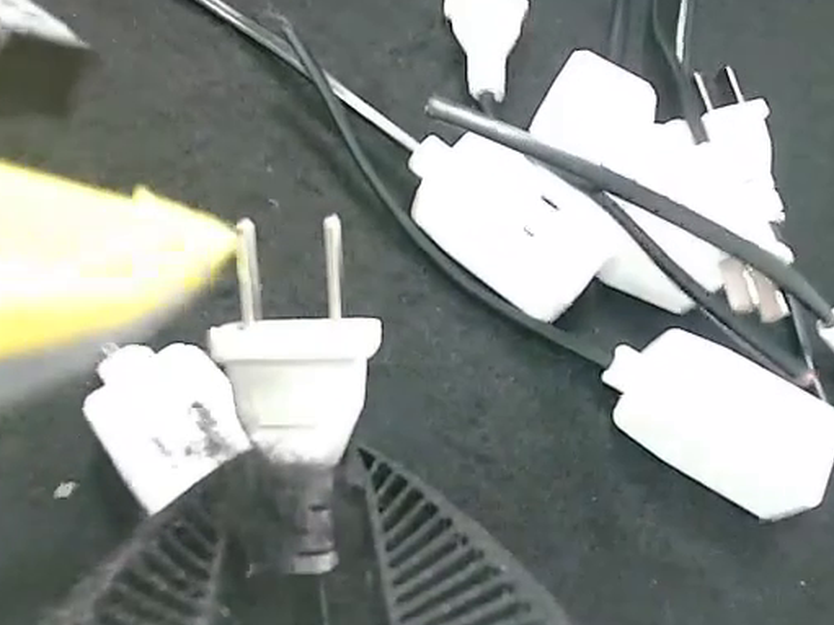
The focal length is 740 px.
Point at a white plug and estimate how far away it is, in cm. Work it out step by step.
Position in the image: (723, 421)
Edge pixels: (690, 476), (753, 363)
Size in pixels = √((753 − 690)² + (476 − 363)²) = 129 px
Actual size ≈ 3.3 cm
Distance = focal length × actual size / size in pixels = 740 × 3.3 / 129 = 18.9 cm
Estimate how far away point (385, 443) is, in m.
0.185
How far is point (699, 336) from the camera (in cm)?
19.2
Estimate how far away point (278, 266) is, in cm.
19.5
